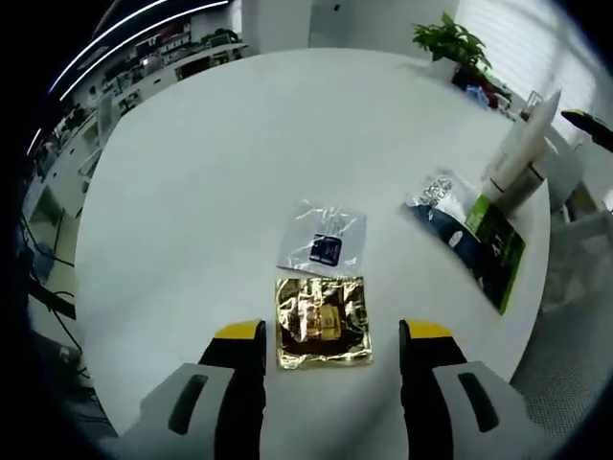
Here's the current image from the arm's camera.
[INFO] 3D distance between the spot at (372,267) and the spot at (468,164) (inches): 9.5
[INFO] the spot at (348,174) or the spot at (262,224) farther away: spot at (348,174)
[INFO] further back: the spot at (468,164) or the spot at (193,287): spot at (468,164)
